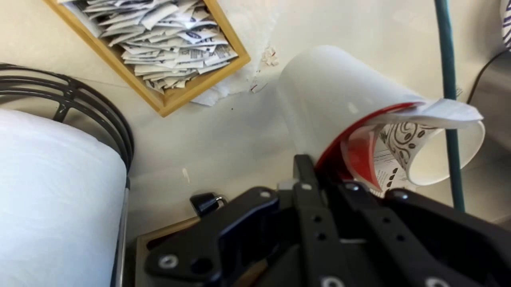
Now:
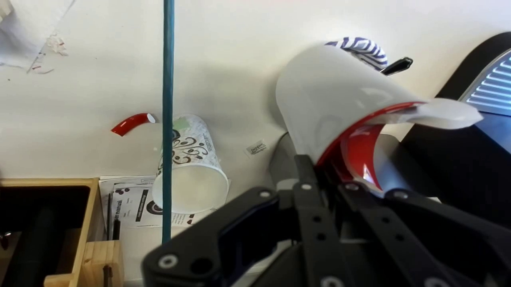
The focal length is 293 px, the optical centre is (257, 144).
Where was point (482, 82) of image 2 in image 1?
out of view
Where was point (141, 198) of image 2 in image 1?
hidden
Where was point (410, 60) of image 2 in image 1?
out of view
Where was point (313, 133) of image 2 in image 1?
moved
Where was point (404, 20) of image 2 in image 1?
out of view
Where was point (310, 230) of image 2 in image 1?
on the gripper
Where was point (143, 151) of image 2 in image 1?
hidden
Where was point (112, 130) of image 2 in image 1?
hidden
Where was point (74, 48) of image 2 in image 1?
[284, 54]
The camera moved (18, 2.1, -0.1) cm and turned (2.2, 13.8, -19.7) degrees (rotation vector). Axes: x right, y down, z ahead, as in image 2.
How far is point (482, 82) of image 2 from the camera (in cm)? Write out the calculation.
Same point in image 1: out of view, so can't triangulate
Estimated depth: about 44.2 cm
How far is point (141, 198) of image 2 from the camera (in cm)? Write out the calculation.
Same point in image 1: hidden, so can't triangulate
Estimated depth: about 48.3 cm
